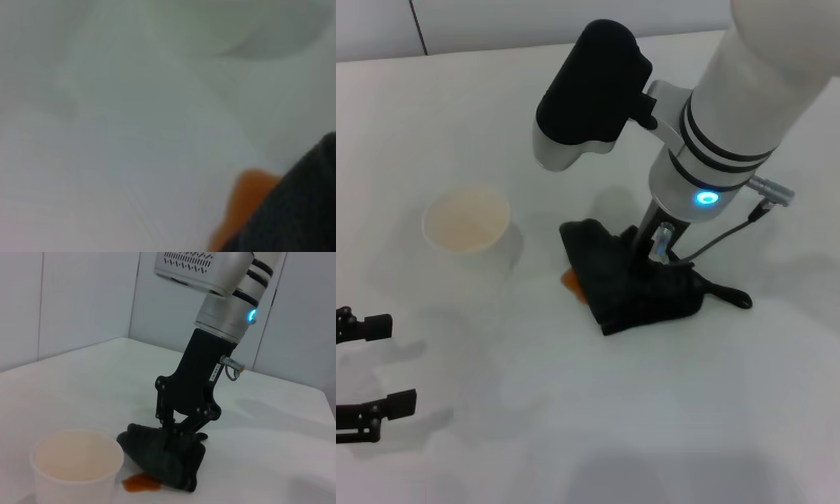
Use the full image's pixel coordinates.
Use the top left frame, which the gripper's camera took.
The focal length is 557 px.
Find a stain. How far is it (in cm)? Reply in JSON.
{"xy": [243, 204], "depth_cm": 23.1}
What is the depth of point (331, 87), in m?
0.252
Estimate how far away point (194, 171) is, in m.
0.234
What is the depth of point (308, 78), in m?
0.252
